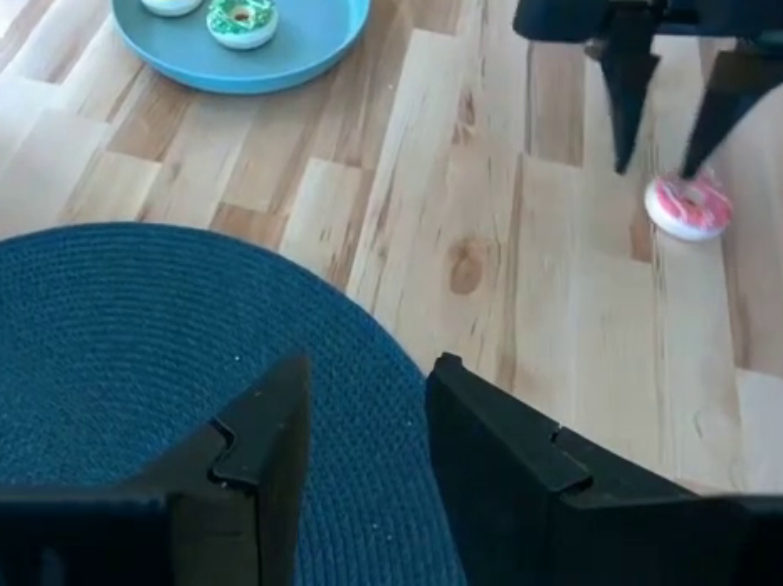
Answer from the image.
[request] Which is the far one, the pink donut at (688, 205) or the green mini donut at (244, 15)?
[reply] green mini donut
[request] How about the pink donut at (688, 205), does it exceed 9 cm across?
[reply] No.
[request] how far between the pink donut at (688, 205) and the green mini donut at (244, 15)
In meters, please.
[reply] 0.325
